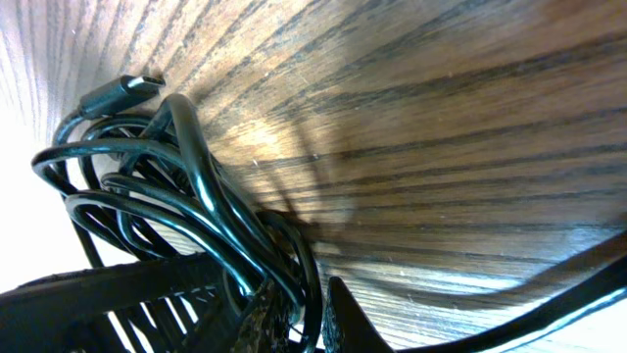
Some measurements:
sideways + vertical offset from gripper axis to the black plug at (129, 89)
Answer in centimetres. 6.0 cm left, 5.3 cm up
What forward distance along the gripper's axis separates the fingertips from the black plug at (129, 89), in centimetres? 3.5 cm
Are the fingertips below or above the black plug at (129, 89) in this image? below
